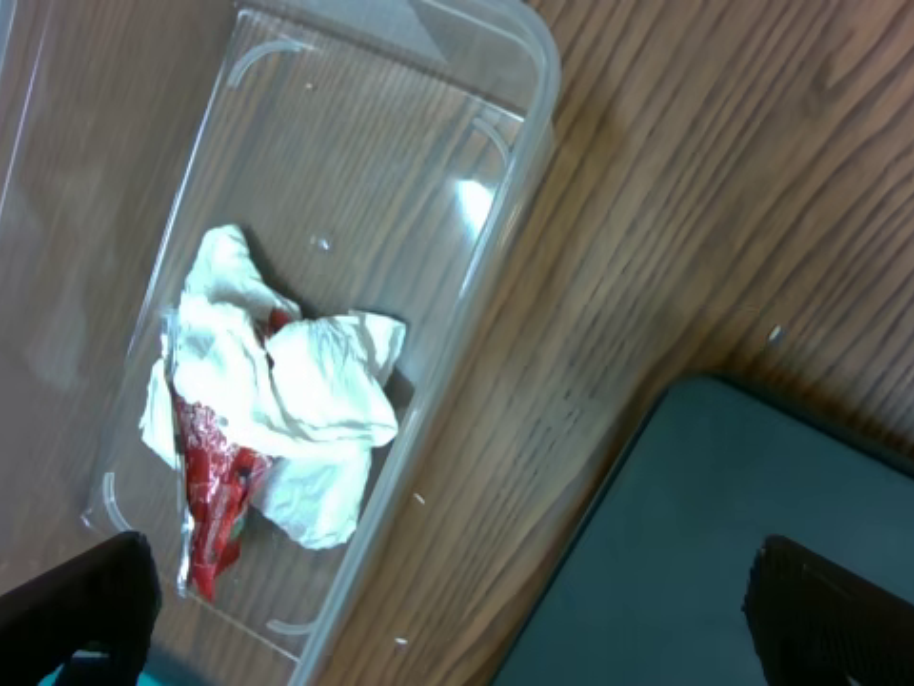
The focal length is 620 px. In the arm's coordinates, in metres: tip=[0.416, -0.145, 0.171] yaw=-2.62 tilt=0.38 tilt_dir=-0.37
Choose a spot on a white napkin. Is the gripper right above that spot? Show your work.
White napkin: at (292, 389)
Where the gripper would land: (553, 369)
Offset right in the image ≈ -0.105 m
Offset up in the image ≈ -0.008 m
Image right, in the arm's axes = (cos(yaw), sin(yaw)) = (cos(-2.62), sin(-2.62)) = (-0.867, -0.498)
Image up, in the arm's axes = (-sin(yaw), cos(yaw)) = (0.498, -0.867)
Move = offset right · image right + offset up · image up = -0.105 · (-0.867, -0.498) + (-0.008) · (0.498, -0.867) = (0.087, 0.059) m
Target = tip + move = (0.416, -0.145) + (0.087, 0.059) = (0.503, -0.086) m
Length of the move = √(0.087² + 0.059²) = 0.105 m
Lined up (within 0.02 m)? 0.105 ≥ 0.02, so no
